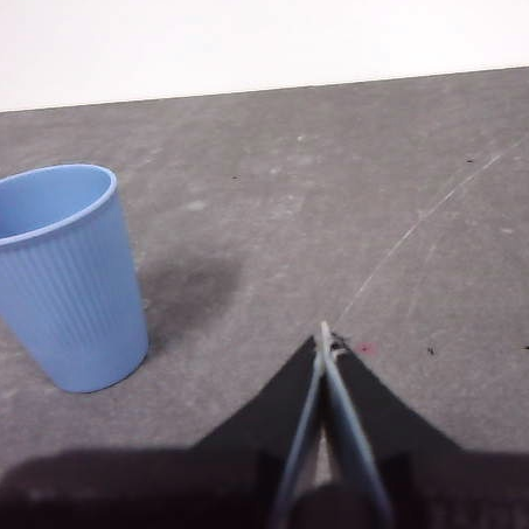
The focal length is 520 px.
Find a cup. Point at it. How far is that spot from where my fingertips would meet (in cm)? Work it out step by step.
Where the fingertips would meet: at (324, 348), depth: about 13.4 cm
Cup: at (53, 275), depth: about 24.4 cm
Forward = object depth - fingertip depth = 24.4 - 13.4 = 11.0 cm
Right of the fingertips: about -12.5 cm
Down from the fingertips: about -1.3 cm
Straight-line distance = sqrt(forward^2 + right^2 + down^2) = sqrt(11.0^2 + (-12.5)^2 + (-1.3)^2) = 16.7 cm
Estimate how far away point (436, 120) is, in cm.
57.2
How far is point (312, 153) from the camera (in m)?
0.537
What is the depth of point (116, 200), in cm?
26.9
